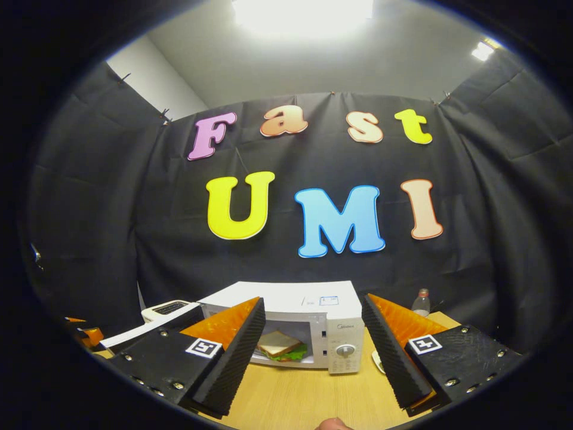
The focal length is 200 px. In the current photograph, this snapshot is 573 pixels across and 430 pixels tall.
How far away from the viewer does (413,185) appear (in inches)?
27.87

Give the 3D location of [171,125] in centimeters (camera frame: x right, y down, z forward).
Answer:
(-79.7, -67.9, 99.4)

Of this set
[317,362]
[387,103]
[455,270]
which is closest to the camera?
[317,362]

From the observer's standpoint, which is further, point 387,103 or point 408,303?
point 387,103

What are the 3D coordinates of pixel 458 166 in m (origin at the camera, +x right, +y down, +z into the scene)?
(0.844, -0.290, 0.640)

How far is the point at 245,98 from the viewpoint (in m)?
1.92

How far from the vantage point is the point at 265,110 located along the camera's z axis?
0.91 meters

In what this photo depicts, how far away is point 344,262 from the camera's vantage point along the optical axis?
2.303 ft

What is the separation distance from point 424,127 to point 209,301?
1.27 m

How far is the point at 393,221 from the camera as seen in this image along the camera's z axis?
0.70m

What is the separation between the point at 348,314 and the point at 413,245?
20.88 inches

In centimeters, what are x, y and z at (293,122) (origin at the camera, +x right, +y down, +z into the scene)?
(2.1, -52.6, 85.7)

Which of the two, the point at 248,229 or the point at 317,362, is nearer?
the point at 317,362

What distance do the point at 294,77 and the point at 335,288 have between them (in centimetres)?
217.9

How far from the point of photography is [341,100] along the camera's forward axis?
2.805 feet

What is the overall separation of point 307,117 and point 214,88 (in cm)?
176.6

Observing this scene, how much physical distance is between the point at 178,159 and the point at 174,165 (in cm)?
4.2

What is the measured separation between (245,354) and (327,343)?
1.223ft

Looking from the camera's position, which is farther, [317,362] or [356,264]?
[356,264]

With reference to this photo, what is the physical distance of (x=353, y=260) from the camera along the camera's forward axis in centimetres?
69.8

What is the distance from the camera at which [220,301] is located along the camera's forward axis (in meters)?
0.44

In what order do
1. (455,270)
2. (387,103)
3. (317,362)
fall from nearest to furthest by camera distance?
(317,362), (455,270), (387,103)

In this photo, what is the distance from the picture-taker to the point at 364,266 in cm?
68.4
